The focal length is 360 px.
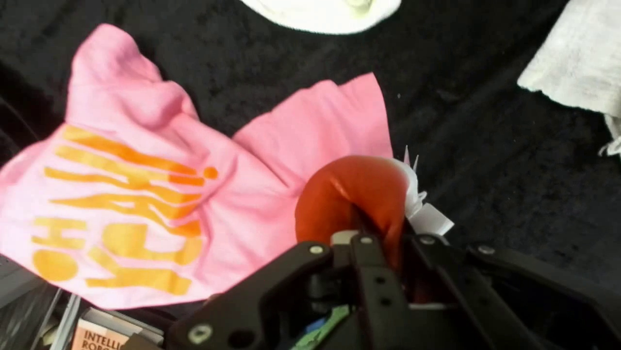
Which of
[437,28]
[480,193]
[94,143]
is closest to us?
[94,143]

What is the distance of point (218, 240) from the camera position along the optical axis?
0.32m

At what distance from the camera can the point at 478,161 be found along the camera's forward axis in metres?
0.31

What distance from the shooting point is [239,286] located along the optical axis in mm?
101

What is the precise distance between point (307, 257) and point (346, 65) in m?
0.22

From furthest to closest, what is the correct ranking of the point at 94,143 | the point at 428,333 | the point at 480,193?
the point at 480,193, the point at 94,143, the point at 428,333

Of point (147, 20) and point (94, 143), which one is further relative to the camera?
point (147, 20)

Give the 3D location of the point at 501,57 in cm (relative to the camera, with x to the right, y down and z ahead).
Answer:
(15.3, -9.7, 28.8)

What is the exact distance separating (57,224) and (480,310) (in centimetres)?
31.4

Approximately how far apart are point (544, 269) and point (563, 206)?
24.9 cm

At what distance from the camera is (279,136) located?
31.3cm

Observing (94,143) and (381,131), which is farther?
(381,131)

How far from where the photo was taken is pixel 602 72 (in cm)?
26.9

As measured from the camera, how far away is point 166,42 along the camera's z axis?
31.0cm

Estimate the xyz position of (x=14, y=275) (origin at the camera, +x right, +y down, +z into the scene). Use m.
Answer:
(-0.793, 0.262, 0.951)

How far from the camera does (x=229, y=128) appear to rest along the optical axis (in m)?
0.32

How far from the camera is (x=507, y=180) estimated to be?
31.0 centimetres

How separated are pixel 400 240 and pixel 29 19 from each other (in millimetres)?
371

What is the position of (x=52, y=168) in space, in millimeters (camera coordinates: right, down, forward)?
(-191, -6, 263)

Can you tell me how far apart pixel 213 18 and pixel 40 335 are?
57.05 inches

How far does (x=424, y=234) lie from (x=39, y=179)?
0.28 meters

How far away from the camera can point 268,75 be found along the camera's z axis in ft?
1.01
